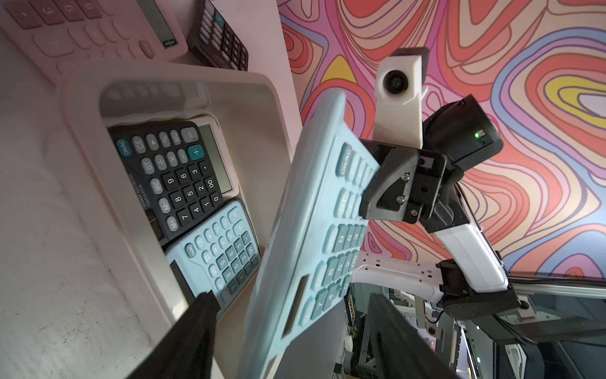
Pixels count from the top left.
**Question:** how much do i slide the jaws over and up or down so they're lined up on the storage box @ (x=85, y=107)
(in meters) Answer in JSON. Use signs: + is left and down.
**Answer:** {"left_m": 0.112, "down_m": -0.073}

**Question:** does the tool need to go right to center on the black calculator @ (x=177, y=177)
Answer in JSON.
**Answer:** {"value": false}

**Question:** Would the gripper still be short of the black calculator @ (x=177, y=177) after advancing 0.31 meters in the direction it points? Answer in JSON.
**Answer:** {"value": false}

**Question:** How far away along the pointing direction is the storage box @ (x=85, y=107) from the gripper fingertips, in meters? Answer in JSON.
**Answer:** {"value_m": 0.052}

